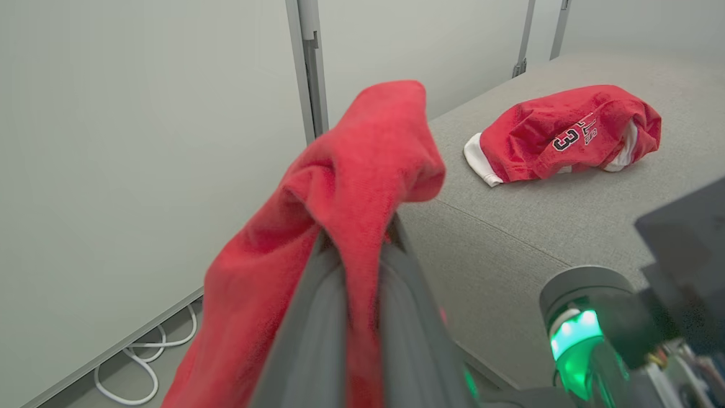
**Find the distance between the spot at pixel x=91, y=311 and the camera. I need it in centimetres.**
58.7

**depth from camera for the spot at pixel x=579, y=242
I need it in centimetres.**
39.3

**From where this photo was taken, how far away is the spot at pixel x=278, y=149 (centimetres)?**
73.6

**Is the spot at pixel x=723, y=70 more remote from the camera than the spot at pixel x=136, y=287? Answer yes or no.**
Yes.

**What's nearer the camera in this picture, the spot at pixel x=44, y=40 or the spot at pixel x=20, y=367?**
spot at pixel x=44, y=40

